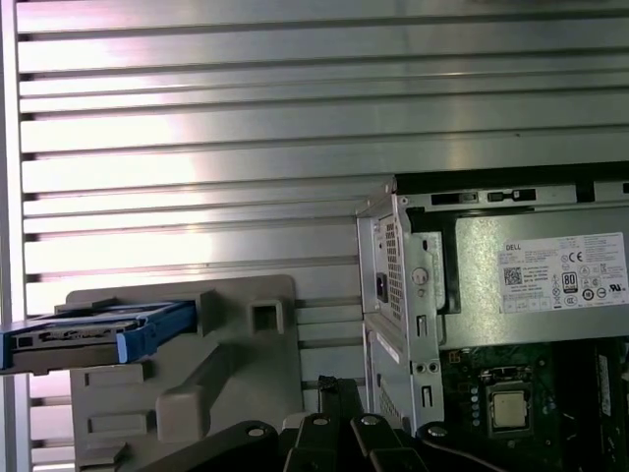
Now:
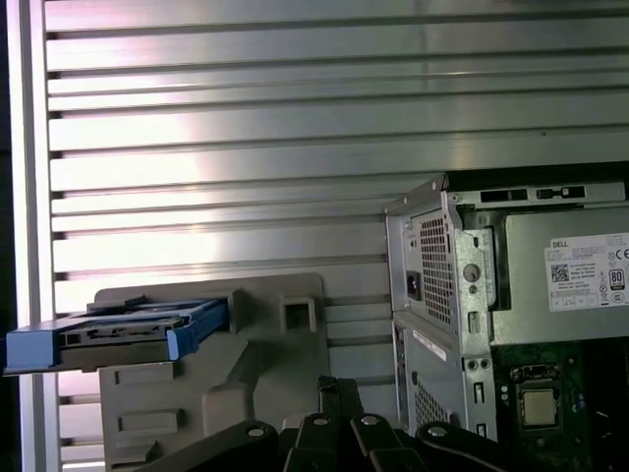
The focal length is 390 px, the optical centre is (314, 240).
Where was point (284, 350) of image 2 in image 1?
[255, 352]
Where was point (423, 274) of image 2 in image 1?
[388, 276]
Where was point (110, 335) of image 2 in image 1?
[62, 338]
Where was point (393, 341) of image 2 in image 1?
[364, 343]
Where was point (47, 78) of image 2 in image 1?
[19, 79]
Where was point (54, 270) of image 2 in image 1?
[26, 272]
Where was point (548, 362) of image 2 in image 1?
[519, 364]
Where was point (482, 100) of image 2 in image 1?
[454, 102]
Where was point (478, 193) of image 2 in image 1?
[428, 196]
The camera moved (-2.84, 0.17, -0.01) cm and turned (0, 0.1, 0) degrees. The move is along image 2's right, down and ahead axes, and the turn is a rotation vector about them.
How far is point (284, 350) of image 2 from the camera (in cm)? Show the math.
Match in image 1: (255, 352)
Lens distortion: small
Without the rotation = (255, 352) rotated by (0, -0.1, 0) degrees = (254, 352)
Parallax in x = 254 − 284 = -30 px
Pixels from centre = 254 − 314 = -60 px
Depth = (focal length × move right − pixels from centre × move ahead) ÷ parallax = (390 × (-2.84) − (-60) × (-0.01)) ÷ (-30) = (-1107.6 − 0.6) ÷ (-30) = -1108.2 ÷ (-30) = 36.9 cm
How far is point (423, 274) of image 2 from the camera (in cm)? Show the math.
Match in image 1: (388, 276)
Lens distortion: small
Without the rotation = (388, 276) rotated by (0, -0.1, 0) degrees = (387, 276)
Parallax in x = 387 − 423 = -36 px
Pixels from centre = 387 − 314 = 73 px
Depth = (focal length × move right − pixels from centre × move ahead) ÷ parallax = (390 × (-2.84) − 73 × (-0.01)) ÷ (-36) = (-1107.6 − (-0.73)) ÷ (-36) = -1106.87 ÷ (-36) = 30.7 cm
